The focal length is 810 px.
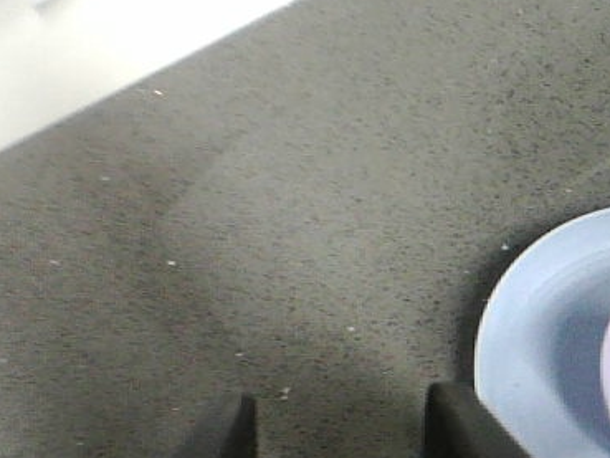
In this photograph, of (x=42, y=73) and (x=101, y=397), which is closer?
(x=101, y=397)

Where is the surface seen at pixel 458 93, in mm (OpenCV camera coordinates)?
(109, -96, 571)

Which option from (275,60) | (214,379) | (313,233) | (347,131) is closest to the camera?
(214,379)

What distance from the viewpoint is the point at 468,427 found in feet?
0.331

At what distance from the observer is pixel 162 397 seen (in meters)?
0.482

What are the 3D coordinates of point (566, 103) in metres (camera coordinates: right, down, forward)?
(0.180, -0.086, 0.554)

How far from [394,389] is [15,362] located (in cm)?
23.2

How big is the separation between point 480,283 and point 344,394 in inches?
4.22

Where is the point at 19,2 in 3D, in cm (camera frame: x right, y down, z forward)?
(-17.6, -14.0, 51.3)

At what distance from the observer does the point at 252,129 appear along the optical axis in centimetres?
57.7

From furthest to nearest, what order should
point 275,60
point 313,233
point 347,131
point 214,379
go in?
point 275,60
point 347,131
point 313,233
point 214,379

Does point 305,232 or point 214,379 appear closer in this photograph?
point 214,379

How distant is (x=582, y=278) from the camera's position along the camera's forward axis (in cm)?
47.3

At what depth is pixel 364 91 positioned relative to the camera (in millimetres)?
583

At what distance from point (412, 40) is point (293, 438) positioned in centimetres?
30.7

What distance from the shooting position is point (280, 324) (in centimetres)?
49.7

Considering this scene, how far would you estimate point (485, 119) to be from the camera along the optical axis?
55.6cm

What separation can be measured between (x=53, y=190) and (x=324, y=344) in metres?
0.225

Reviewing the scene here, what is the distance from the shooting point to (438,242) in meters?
0.511

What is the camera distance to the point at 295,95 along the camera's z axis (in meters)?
0.589

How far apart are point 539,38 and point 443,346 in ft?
0.828

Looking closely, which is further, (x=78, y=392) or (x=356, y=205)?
(x=356, y=205)
